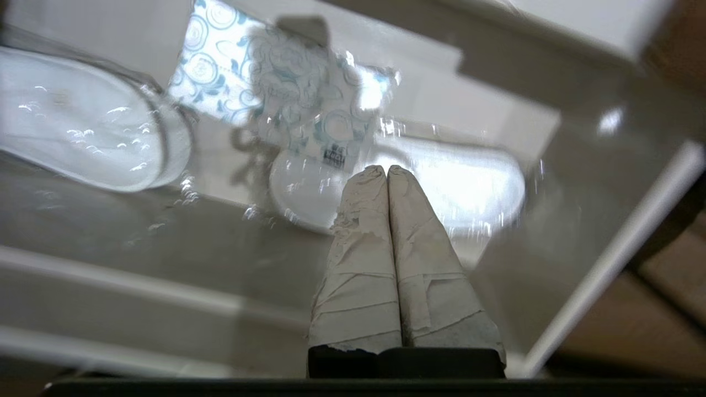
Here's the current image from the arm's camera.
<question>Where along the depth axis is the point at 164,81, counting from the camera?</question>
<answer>about 35.4 centimetres</answer>
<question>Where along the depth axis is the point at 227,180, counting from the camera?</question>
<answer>about 41.8 centimetres</answer>
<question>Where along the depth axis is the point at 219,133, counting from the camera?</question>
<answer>about 39.8 centimetres</answer>
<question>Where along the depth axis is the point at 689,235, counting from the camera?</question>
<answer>about 95.6 centimetres</answer>
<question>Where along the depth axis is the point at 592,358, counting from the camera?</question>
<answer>about 111.5 centimetres</answer>
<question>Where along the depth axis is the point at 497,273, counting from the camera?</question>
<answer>about 42.1 centimetres</answer>
